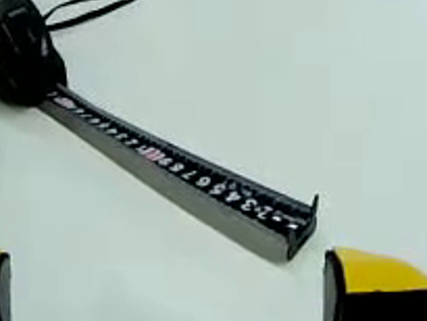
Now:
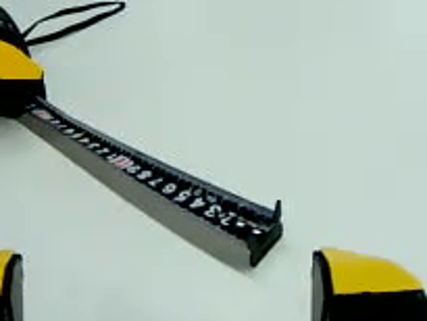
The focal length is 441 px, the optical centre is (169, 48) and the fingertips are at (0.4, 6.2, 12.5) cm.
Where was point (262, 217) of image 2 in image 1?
[298, 211]
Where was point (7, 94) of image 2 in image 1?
[28, 81]
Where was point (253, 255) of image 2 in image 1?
[290, 249]
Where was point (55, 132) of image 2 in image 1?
[79, 121]
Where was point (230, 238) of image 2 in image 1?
[267, 232]
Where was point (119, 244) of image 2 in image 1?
[152, 237]
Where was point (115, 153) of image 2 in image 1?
[145, 144]
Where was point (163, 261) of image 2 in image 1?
[193, 254]
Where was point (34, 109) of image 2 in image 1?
[56, 97]
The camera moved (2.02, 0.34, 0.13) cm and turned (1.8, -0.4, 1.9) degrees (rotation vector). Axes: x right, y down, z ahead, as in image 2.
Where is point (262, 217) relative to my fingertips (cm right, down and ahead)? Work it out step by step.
Same point in image 1: (298, 211)
Lens distortion: too large to triangulate
Depth ≈ 18.2 cm
Right of the camera ≈ 4.1 cm
Down from the camera ≈ 7.4 cm
From the fingertips = (right, down, depth) - fingertips = (4.1, 7.4, 18.2) - (0.4, 6.2, 12.5) = (3.7, 1.2, 5.7) cm
If I closed now, would that point be between the fingertips? no
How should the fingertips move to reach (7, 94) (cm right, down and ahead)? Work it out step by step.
Same point in image 1: (28, 81)
Lens distortion: too large to triangulate
Depth ≈ 32.4 cm
Right of the camera ≈ -12.6 cm
Down from the camera ≈ 3.6 cm
From the fingertips = (right, down, depth) - fingertips = (-12.6, 3.6, 32.4) - (0.4, 6.2, 12.5) = (-13.0, -2.6, 19.9) cm
If I closed now, would that point be between the fingertips? no
